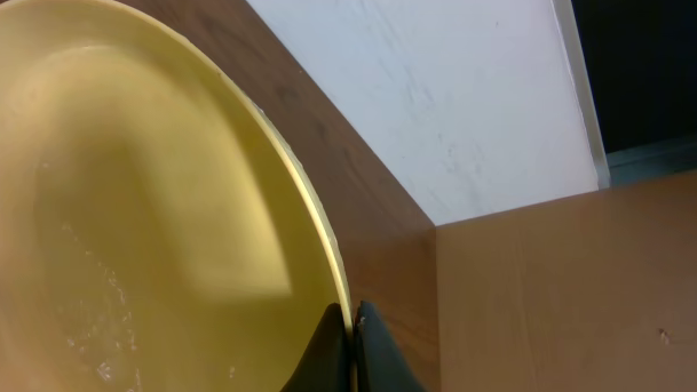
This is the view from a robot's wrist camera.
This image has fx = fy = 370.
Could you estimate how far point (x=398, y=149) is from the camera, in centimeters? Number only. 75.9
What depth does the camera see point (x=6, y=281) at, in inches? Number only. 4.6
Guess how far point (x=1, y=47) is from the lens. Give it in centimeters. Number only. 9.9
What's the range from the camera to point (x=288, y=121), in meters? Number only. 0.543
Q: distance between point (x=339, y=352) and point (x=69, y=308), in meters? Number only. 0.104
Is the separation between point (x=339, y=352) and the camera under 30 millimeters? No
